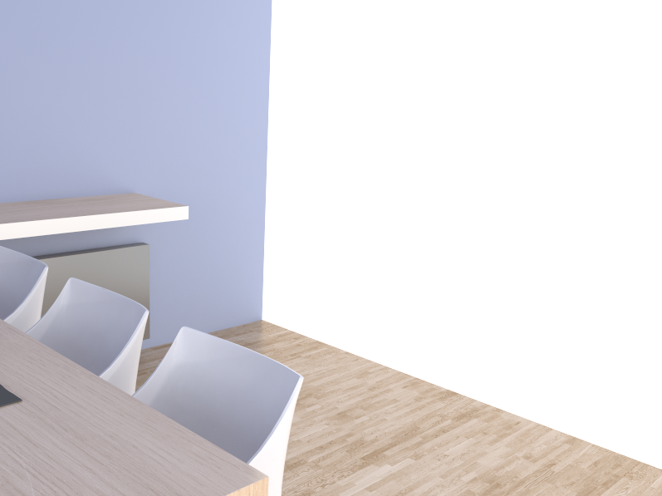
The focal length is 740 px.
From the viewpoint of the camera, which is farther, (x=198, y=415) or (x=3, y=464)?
(x=198, y=415)

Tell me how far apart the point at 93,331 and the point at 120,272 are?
1431 mm

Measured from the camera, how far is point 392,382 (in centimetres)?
363

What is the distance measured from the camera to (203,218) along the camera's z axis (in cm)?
403

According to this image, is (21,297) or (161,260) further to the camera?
(161,260)

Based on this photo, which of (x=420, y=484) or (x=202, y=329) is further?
(x=202, y=329)

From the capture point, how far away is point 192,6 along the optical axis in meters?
3.73

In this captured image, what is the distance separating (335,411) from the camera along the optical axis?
326 centimetres

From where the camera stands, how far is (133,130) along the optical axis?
3616 mm

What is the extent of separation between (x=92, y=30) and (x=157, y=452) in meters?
2.55

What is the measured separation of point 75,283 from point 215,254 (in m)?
1.89

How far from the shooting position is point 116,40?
3465mm

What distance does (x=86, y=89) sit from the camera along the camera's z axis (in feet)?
11.2

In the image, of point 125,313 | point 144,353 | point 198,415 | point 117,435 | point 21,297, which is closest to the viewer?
point 117,435

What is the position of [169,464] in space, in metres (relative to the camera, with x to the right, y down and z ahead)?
(-0.29, 0.39, 1.33)

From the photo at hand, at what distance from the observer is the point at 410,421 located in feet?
10.5

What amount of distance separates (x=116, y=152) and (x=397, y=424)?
6.08 feet

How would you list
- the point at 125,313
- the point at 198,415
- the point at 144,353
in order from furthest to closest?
1. the point at 144,353
2. the point at 125,313
3. the point at 198,415

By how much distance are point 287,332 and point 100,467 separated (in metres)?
2.98

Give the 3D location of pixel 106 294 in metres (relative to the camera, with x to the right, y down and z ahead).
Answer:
(-0.68, 0.14, 2.21)

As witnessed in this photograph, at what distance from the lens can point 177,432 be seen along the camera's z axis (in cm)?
145

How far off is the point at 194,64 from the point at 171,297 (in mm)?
1239

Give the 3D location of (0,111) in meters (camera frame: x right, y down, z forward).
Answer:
(-1.42, -0.58, 3.13)
